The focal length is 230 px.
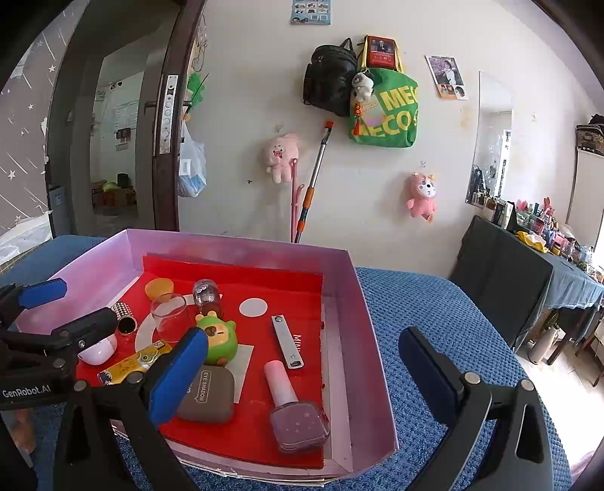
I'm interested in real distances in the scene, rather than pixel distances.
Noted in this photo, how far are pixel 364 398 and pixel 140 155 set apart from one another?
1.592 m

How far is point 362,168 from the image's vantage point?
105.6cm

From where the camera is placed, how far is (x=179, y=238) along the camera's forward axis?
0.264 m

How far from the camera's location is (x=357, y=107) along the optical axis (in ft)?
2.610

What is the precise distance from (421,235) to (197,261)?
1217 mm

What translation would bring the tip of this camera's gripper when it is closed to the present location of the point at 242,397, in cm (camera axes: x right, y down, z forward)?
(-4.8, 6.9, 2.5)

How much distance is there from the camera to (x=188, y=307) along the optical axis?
240 millimetres

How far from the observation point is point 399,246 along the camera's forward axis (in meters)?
1.218

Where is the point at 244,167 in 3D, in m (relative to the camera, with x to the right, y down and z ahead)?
(-0.306, -0.494, 1.110)

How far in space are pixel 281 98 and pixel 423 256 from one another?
45.92 inches

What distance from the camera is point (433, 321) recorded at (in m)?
0.265

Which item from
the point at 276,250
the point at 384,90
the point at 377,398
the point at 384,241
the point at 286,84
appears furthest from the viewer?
the point at 384,241

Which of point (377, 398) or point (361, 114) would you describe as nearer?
point (377, 398)

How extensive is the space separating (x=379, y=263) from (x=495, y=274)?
0.672 meters

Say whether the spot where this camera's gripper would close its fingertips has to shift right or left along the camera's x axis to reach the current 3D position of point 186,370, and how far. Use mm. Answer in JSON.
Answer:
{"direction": "left", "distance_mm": 51}

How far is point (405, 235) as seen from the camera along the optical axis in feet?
3.895

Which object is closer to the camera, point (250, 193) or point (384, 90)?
point (384, 90)

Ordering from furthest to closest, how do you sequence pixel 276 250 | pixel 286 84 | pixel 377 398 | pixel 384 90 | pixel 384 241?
1. pixel 384 241
2. pixel 286 84
3. pixel 384 90
4. pixel 276 250
5. pixel 377 398

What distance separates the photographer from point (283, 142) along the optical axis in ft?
3.220

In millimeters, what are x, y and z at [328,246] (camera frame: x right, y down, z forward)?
(142, -86, 1250)

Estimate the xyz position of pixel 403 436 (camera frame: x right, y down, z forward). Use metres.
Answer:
(0.078, 0.134, 0.129)

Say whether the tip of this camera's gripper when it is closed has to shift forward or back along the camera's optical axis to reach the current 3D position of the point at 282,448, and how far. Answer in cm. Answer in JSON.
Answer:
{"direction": "back", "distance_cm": 2.1}

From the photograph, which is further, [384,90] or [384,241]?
[384,241]

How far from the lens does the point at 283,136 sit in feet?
3.284

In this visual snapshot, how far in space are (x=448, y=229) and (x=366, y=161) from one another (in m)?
0.623

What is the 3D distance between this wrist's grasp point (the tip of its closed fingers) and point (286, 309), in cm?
12.9

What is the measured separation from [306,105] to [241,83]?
375 mm
